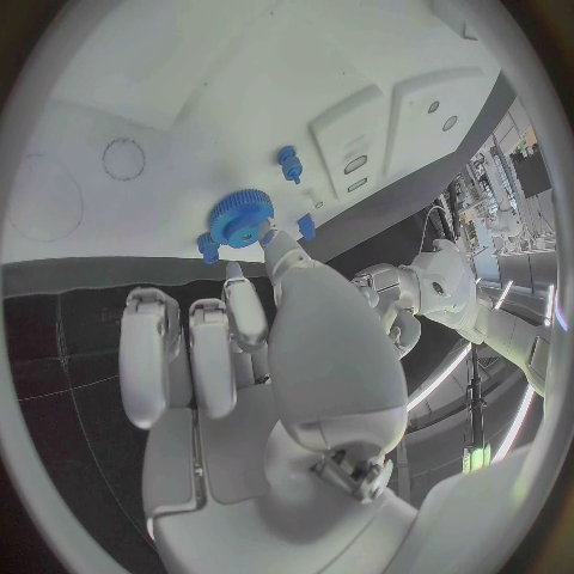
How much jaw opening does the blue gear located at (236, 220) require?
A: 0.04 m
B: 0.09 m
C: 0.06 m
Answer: C
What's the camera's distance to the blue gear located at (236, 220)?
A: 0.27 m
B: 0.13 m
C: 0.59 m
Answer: B
